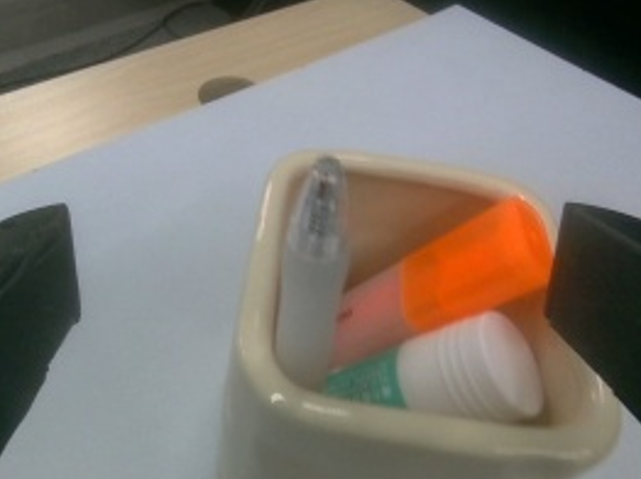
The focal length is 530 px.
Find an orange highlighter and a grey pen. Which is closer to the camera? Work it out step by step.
Orange highlighter: at (485, 265), depth ≈ 13.3 cm
Grey pen: at (314, 255), depth ≈ 8.3 cm
Depths: 8.3 < 13.3
Closer: grey pen
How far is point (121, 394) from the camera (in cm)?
20.5
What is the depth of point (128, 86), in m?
0.381
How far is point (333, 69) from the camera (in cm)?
38.7
